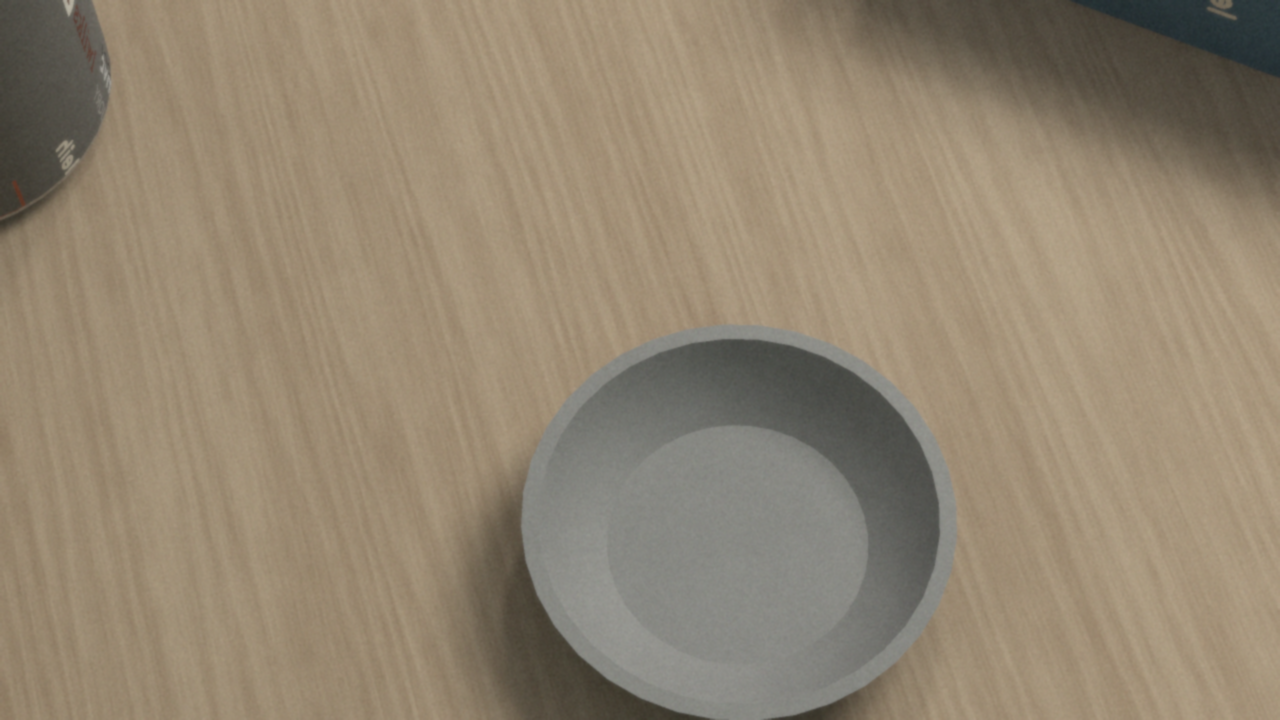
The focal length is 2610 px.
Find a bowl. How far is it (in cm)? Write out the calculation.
Position in the image: (739, 522)
Opposite edges: (522, 521), (956, 521)
Size in pixels = 956 - 522 = 434 px
Actual size ≈ 7.6 cm
Distance from the camera = focal length * actual size / size in pixels = 2610 * 7.6 / 434 = 45.7 cm
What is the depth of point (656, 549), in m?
0.470
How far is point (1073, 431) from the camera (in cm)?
48.5
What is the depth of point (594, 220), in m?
0.507
